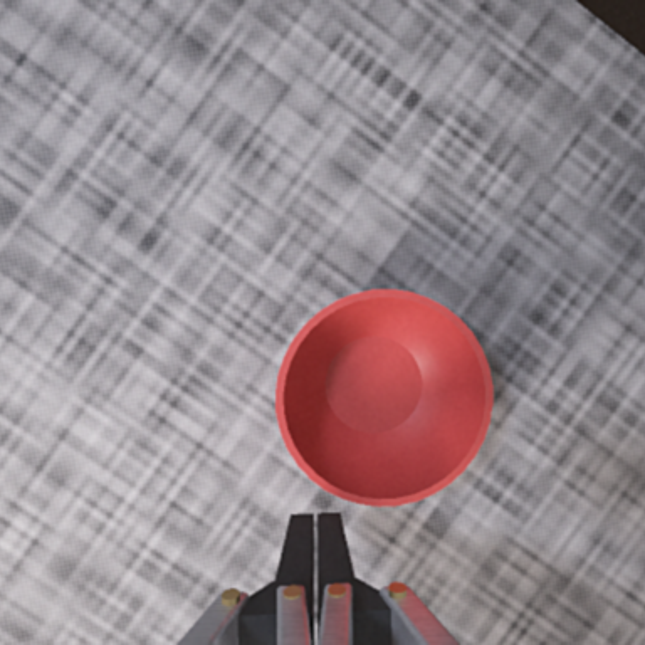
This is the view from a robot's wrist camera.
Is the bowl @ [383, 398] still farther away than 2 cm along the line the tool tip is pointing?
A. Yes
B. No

A

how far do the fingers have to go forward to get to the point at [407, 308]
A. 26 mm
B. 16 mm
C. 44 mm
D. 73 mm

A

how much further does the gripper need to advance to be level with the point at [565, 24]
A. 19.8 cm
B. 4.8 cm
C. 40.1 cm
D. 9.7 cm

B

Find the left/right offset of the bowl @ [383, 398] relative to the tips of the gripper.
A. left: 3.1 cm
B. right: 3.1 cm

B

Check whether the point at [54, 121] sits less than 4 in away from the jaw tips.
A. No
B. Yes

A

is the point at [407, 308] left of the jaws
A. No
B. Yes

A

